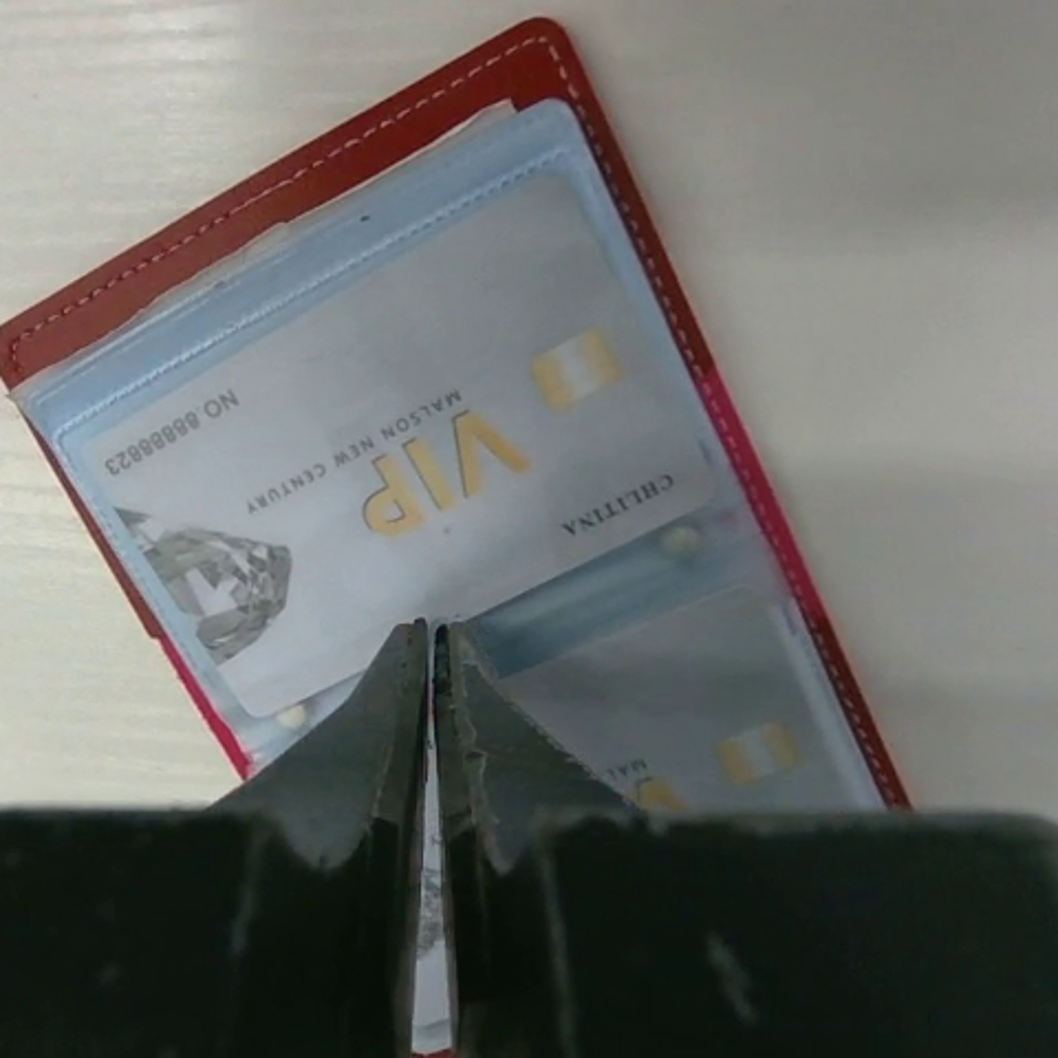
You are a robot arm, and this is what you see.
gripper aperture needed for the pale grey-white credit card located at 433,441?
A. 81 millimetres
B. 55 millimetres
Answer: B. 55 millimetres
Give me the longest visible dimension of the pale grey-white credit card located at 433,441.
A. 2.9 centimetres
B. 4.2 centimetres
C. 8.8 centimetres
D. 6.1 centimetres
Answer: C. 8.8 centimetres
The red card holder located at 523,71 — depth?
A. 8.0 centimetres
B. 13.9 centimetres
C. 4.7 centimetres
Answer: B. 13.9 centimetres
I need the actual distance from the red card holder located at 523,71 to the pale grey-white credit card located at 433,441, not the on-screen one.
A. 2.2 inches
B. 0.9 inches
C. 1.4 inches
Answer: A. 2.2 inches
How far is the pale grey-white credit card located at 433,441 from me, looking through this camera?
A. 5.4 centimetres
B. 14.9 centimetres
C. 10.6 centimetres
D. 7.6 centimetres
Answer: B. 14.9 centimetres
